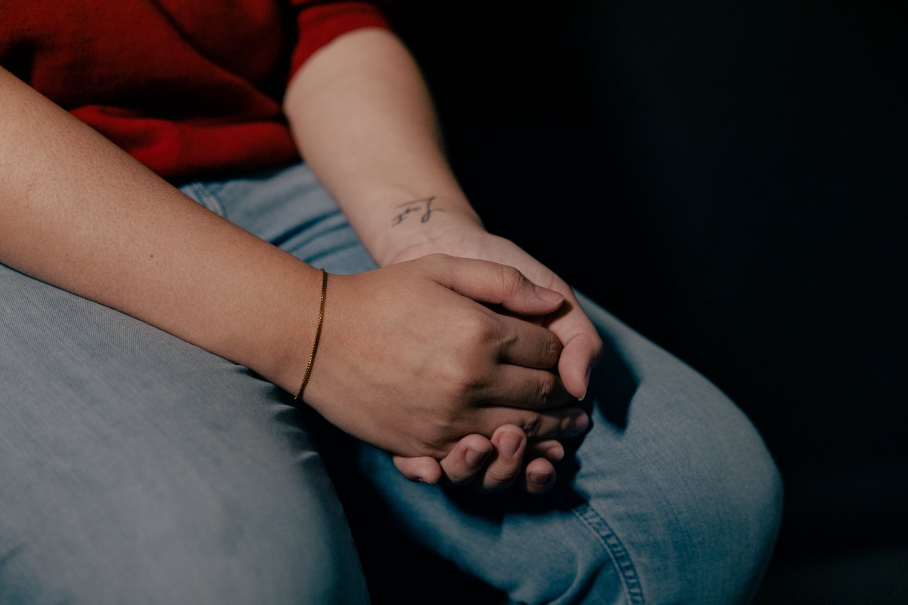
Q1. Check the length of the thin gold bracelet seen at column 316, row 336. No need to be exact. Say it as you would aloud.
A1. Sixty millimetres

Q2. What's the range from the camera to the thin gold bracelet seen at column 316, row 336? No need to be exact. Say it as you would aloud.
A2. Three hundred sixty-eight millimetres

